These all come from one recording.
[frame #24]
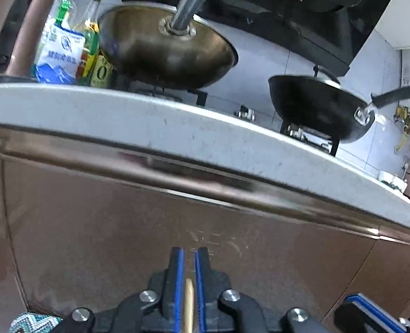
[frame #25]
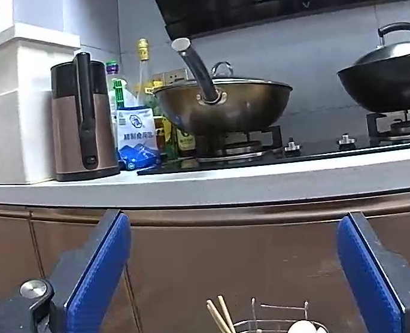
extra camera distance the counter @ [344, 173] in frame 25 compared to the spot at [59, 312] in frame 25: 0.41 metres
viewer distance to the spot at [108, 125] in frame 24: 0.18 metres
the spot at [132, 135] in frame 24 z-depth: 0.18 metres
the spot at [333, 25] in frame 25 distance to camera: 0.99 metres
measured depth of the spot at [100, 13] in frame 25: 1.17 metres
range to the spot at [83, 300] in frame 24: 0.23 metres
